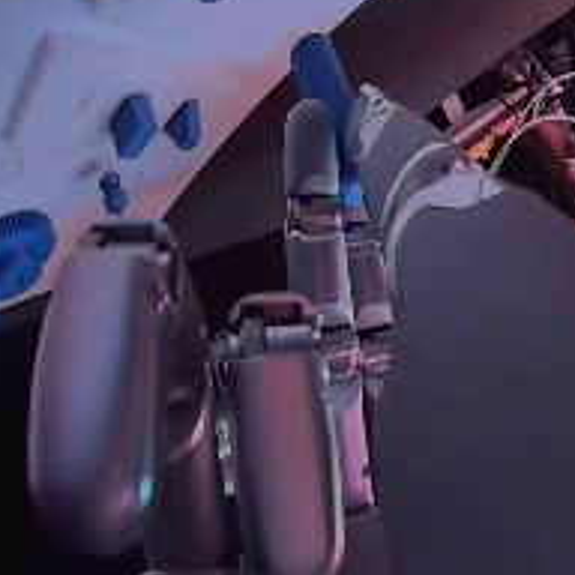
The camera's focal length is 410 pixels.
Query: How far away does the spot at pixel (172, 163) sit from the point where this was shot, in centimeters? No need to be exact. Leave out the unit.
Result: 29
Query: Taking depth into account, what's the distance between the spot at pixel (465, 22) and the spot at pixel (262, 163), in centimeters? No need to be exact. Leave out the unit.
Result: 24
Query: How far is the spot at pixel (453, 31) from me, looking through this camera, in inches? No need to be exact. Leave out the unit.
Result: 14
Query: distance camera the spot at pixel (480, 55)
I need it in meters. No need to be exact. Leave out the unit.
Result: 0.47
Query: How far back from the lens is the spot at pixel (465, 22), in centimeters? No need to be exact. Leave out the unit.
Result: 35
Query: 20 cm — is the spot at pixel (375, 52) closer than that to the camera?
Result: no
